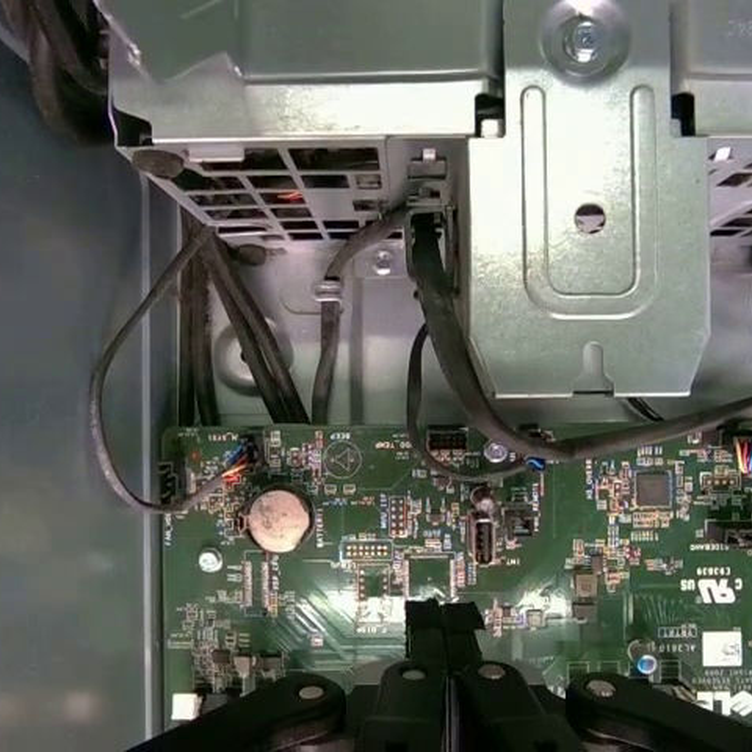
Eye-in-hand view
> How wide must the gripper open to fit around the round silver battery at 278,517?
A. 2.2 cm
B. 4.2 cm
A
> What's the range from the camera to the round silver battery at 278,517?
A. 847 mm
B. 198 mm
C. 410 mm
B
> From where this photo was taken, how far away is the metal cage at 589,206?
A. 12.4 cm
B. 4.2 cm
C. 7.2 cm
A
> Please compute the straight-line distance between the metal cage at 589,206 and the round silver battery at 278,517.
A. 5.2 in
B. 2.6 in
A
